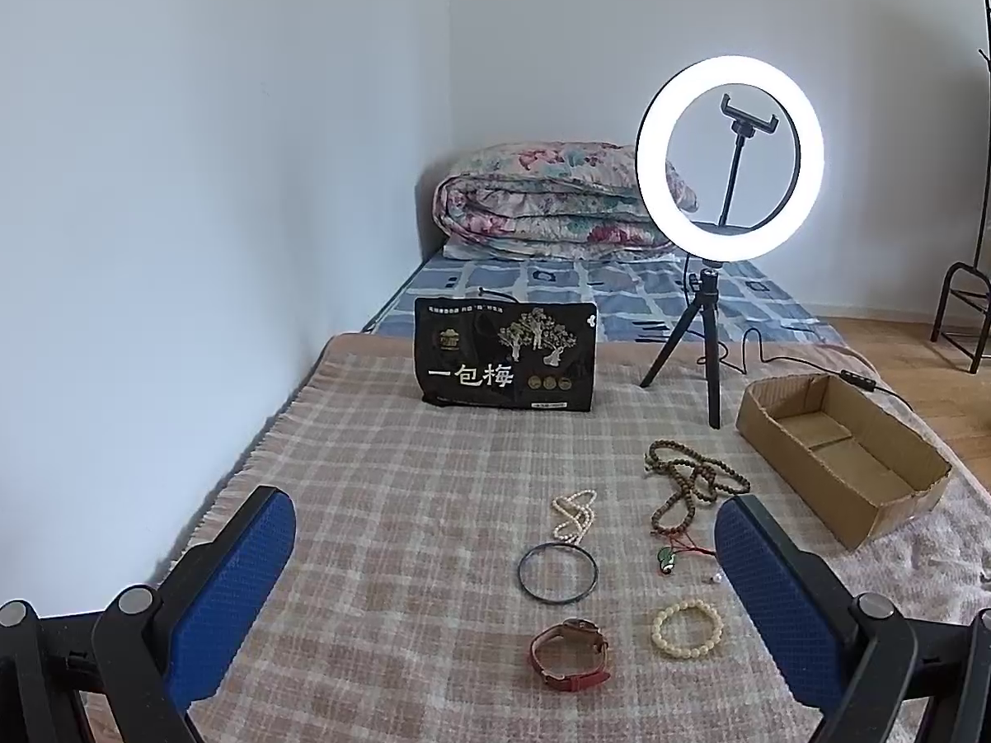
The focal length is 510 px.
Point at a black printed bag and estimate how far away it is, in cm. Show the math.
Position in the image: (507, 366)
Opposite edges: (414, 348), (594, 358)
Apparent size = sqrt((594 - 414)^2 + (358 - 348)^2) = 180 px
Actual size: about 23.5 cm
Depth = focal length * actual size / apparent size = 510 * 23.5 / 180 = 66.6 cm
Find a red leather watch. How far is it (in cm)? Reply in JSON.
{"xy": [570, 655], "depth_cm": 34.1}
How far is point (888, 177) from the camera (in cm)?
160.4
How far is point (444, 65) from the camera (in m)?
1.571
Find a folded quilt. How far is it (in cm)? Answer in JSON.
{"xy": [548, 201], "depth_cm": 137.2}
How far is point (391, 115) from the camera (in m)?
1.088
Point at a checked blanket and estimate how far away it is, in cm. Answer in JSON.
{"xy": [367, 490], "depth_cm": 51.7}
